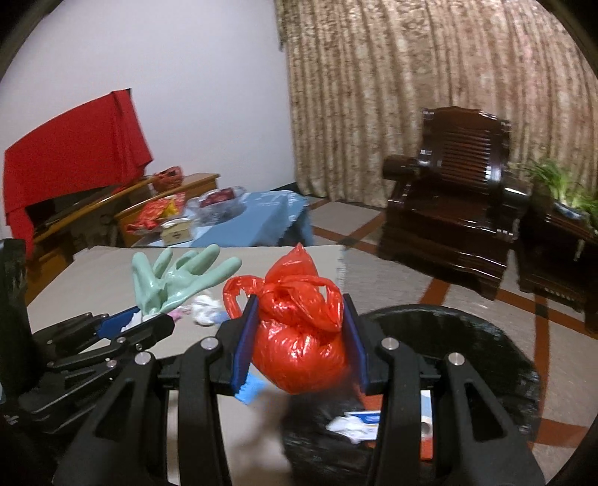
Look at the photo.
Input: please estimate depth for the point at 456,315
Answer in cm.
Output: 30.0cm
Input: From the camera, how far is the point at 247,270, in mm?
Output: 546mm
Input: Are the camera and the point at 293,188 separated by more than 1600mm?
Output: Yes
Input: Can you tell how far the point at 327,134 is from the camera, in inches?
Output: 85.1in
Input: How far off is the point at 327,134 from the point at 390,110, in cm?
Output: 71.8cm
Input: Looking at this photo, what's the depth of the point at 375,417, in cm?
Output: 28.0cm
